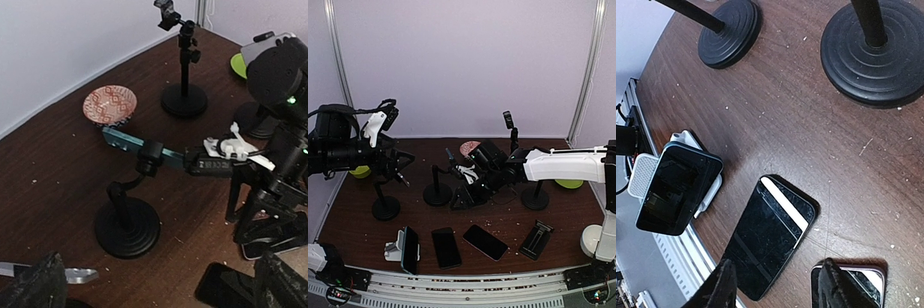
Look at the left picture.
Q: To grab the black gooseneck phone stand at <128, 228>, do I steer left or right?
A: left
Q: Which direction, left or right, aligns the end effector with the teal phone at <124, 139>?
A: left
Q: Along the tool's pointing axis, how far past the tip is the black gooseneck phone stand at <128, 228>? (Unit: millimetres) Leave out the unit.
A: 232
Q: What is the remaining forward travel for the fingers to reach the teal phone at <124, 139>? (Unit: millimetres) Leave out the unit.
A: 227
